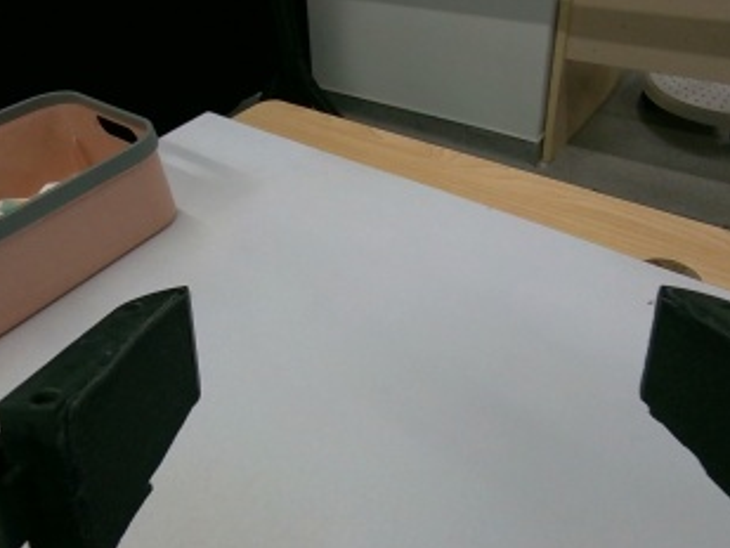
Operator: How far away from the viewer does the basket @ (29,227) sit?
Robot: 0.376m
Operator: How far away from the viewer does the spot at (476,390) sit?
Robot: 0.313m
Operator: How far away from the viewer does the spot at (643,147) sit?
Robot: 1.528m
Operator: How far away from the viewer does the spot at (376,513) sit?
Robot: 0.267m
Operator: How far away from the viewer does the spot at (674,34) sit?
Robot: 1.158m
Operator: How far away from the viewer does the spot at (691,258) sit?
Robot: 0.398m
